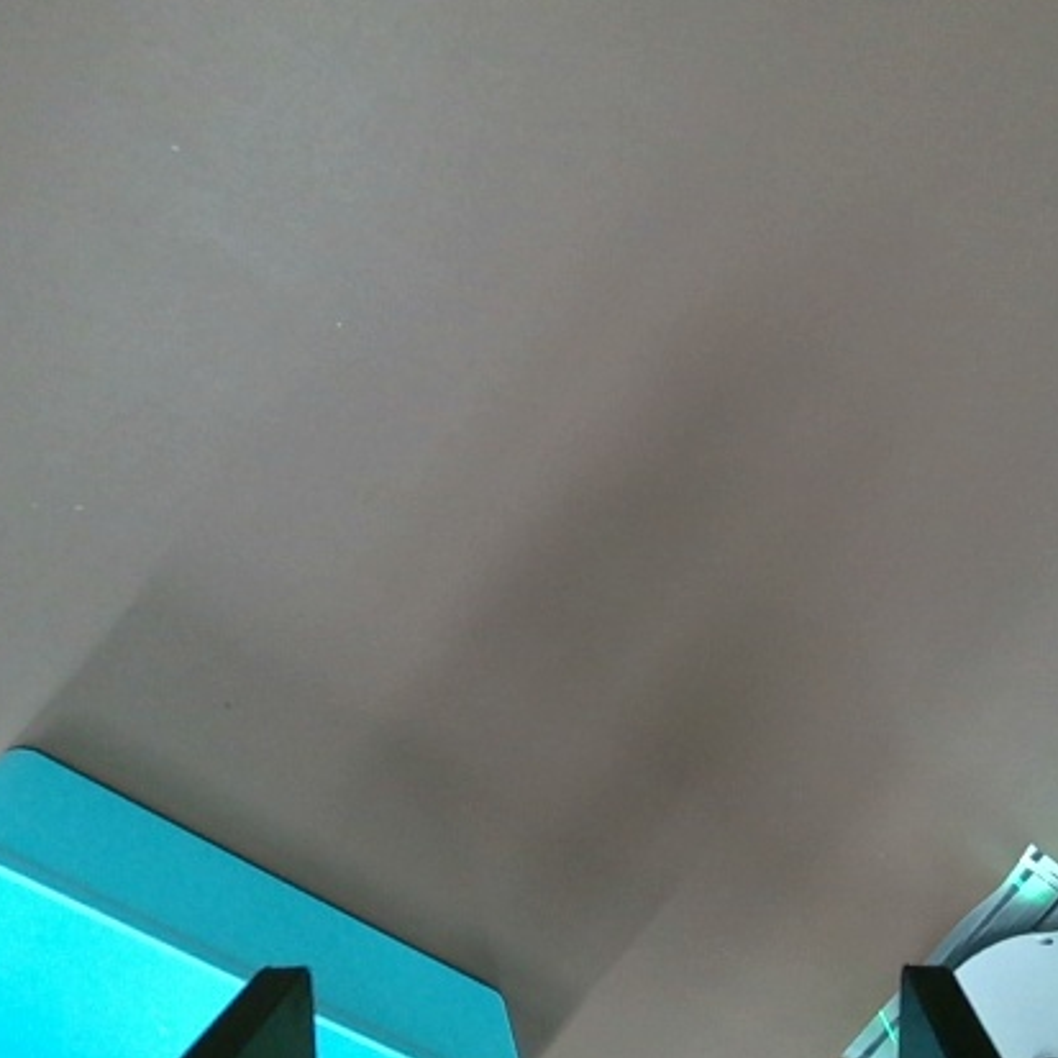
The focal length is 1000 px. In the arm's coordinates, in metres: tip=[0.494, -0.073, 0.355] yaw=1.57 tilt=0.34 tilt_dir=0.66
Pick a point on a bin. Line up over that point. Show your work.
Bin: at (180, 931)
Spot straight below the gripper: (496, 490)
Error right in the picture ≈ -0.159 m
Error up in the picture ≈ -0.170 m
Picture right, in the arm's axes = (cos(yaw), sin(yaw)) = (cos(1.57), sin(1.57)) = (0.001, 1.000)
Picture up, in the arm's axes = (-sin(yaw), cos(yaw)) = (-1.000, 0.001)
Move = error right × picture right + error up × picture up = -0.159 × (0.001, 1.000) + (-0.170) × (-1.000, 0.001) = (0.170, -0.159) m
Goal = tip + move = (0.494, -0.073) + (0.170, -0.159) = (0.664, -0.232) m
Length of the move = √(0.170² + (-0.159)²) = 0.233 m
Lined up already (within 0.02 m)? 0.233 ≥ 0.02, so no
